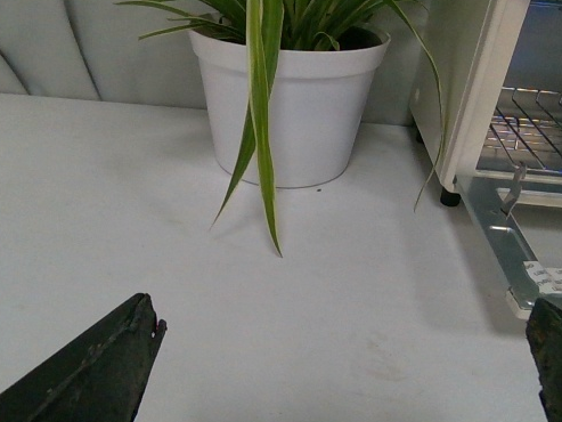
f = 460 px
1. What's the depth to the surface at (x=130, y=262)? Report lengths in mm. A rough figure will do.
332
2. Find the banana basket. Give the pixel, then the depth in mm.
not in this picture
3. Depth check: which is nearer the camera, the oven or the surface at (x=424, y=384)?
surface at (x=424, y=384)
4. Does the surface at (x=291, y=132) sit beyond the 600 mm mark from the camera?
nope
